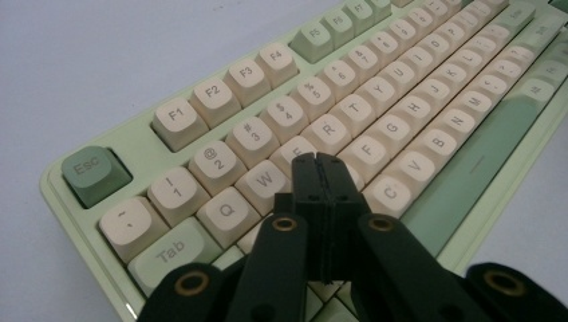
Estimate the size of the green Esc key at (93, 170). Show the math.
Actual span: about 1.9 cm
Edges: (80, 150), (109, 194)
Span in pixels = sqrt((109 - 80)^2 + (194 - 150)^2) = 53 px
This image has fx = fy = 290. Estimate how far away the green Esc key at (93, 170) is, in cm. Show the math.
Distance from the camera = focal length * actual span / span in pixels = 290 * 1.9 / 53 = 10.4 cm
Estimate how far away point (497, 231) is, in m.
0.141
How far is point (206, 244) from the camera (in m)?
0.102
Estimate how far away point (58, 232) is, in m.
0.132
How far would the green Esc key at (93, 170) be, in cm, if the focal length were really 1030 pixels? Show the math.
Distance from the camera = focal length * actual span / span in pixels = 1030 * 1.9 / 53 = 36.9 cm
